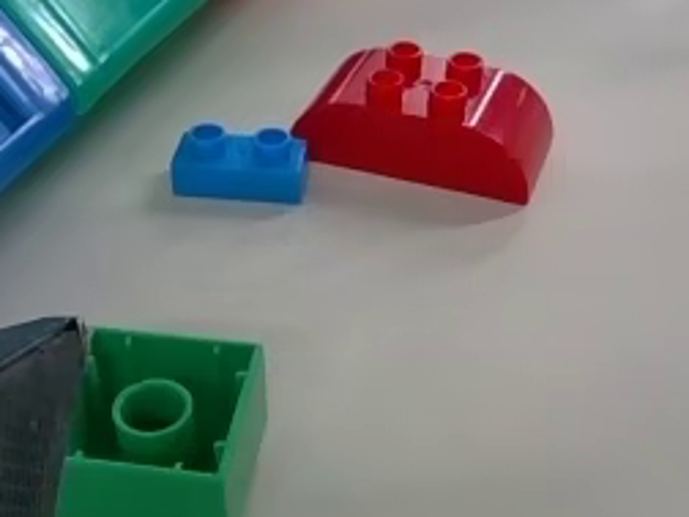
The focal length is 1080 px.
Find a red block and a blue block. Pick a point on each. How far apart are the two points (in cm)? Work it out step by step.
Red block: at (447, 124), depth ≈ 25.2 cm
Blue block: at (217, 165), depth ≈ 25.4 cm
Difference in the image plane ≈ 5.5 cm
Depth difference = 25.4 - 25.2 = 0.2 cm
Straight-line distance = sqrt(difference in the image plane^2 + depth difference^2) = sqrt(5.5^2 + 0.2^2) = 5.5 cm
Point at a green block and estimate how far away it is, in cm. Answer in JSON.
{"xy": [173, 406], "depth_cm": 18.1}
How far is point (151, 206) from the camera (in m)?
0.254
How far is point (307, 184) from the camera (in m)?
0.262
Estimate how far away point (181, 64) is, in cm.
30.6
